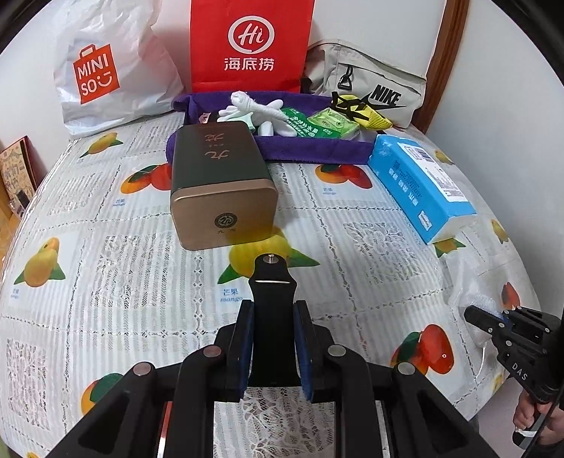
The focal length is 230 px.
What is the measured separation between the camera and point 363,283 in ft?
0.637

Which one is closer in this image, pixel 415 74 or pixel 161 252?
pixel 161 252

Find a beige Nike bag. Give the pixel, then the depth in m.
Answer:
(374,86), 0.424 m

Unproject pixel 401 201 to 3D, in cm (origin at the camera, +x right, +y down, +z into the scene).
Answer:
(15.7, -3.8, 27.4)

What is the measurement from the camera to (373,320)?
6.78 inches

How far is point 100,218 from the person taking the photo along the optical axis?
0.192m

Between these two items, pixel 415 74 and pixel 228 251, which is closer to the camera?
pixel 228 251

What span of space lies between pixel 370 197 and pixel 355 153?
7.3 cm

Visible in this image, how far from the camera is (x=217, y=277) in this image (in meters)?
0.176

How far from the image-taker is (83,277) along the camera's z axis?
148mm

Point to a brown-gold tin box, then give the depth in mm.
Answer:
(220, 183), 158 mm

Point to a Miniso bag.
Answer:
(108, 59)

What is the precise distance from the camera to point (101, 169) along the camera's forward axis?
243mm

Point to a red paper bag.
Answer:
(250, 41)

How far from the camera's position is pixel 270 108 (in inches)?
11.44

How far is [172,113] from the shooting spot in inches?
14.38

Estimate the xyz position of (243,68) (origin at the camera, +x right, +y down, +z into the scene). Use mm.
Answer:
(-71, -317, 367)

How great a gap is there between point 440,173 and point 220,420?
0.360m

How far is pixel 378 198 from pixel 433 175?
8.2 centimetres

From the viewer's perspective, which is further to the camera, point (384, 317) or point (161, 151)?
point (161, 151)

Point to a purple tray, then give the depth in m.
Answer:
(314,147), 0.284 m

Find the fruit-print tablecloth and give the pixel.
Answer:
(89, 251)

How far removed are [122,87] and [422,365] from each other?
535 mm
